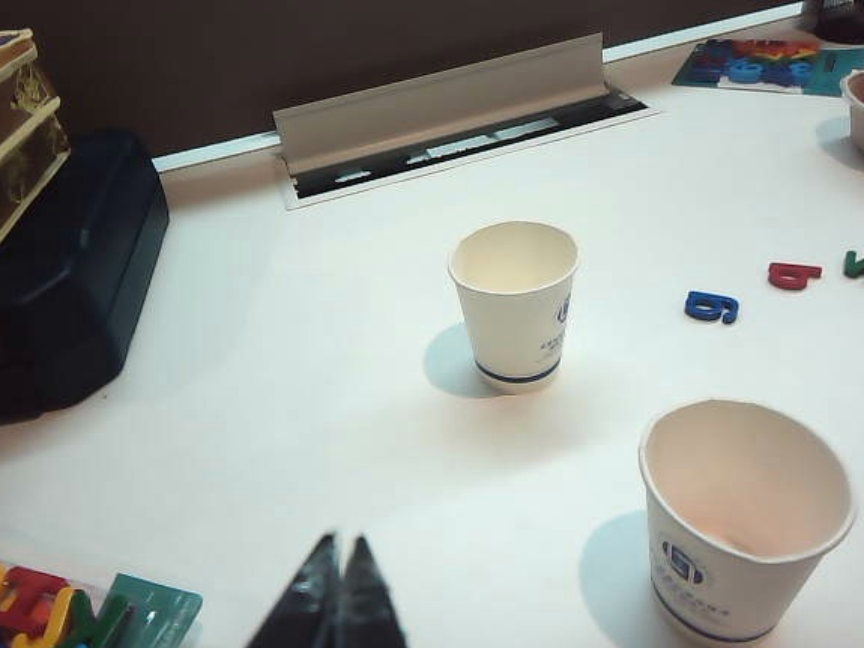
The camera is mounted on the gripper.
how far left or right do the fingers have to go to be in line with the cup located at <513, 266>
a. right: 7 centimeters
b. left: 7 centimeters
a

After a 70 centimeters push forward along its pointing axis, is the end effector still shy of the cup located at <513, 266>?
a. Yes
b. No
b

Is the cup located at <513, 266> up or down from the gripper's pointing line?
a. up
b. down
b

